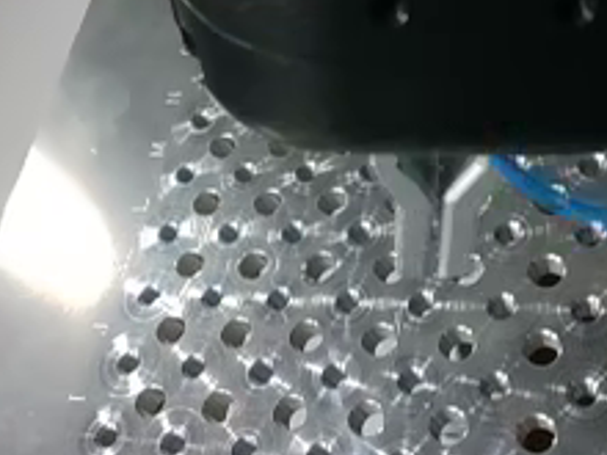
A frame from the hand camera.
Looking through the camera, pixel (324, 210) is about 236 millimetres away.
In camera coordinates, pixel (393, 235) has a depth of 223 millimetres.
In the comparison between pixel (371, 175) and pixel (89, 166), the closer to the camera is pixel (371, 175).
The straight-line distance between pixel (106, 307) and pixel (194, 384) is 40 millimetres.
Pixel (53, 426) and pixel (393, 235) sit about 105 millimetres from each other.
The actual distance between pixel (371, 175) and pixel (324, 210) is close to 17 millimetres.
